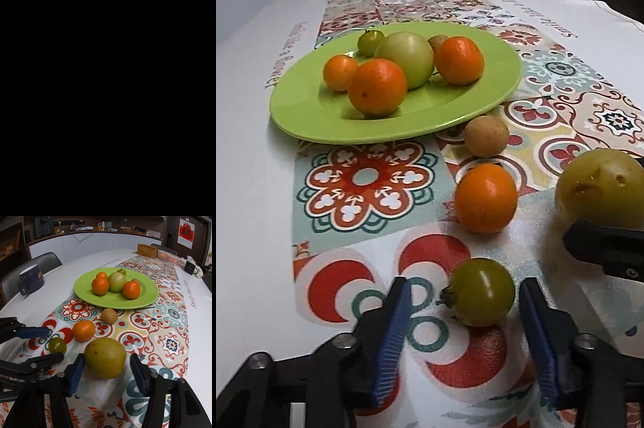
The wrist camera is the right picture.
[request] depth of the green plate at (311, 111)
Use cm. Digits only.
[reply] 20.1
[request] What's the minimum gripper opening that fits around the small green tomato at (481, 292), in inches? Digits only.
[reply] 1.1
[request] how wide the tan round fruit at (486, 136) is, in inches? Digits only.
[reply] 1.1
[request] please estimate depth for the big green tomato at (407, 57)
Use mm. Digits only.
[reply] 200
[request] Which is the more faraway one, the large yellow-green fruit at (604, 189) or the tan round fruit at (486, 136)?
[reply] tan round fruit
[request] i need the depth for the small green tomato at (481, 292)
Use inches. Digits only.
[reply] 4.3
